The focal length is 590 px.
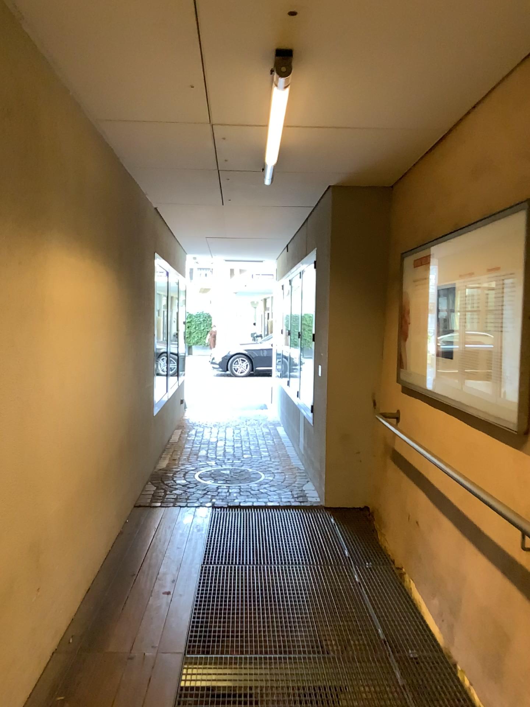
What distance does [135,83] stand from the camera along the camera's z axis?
2.65 meters

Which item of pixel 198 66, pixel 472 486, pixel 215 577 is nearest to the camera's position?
pixel 198 66

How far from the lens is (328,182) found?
15.0 feet

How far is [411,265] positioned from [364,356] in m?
1.05

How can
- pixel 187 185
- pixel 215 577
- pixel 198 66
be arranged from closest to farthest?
pixel 198 66 → pixel 215 577 → pixel 187 185

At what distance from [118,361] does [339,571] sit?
1972 millimetres

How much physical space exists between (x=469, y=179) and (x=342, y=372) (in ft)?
7.06

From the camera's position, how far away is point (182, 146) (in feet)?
11.7

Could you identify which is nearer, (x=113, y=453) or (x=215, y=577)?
(x=215, y=577)

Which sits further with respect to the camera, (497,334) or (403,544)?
(403,544)

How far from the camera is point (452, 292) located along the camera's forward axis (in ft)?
9.89

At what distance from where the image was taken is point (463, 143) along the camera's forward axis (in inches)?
119

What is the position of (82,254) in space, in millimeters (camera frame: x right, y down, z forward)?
(-951, -505, 3059)

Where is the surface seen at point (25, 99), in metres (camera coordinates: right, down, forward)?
(-0.90, -0.94, 2.21)

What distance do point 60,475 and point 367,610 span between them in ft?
5.64

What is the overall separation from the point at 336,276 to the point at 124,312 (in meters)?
1.73

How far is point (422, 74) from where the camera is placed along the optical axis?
8.20 ft

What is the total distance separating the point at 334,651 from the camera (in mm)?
2717

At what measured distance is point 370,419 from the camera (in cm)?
474

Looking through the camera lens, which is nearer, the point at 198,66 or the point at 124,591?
the point at 198,66

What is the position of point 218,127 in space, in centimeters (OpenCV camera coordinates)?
(-26, -121, 319)

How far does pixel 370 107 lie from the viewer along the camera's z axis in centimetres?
288

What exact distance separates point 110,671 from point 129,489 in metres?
2.04
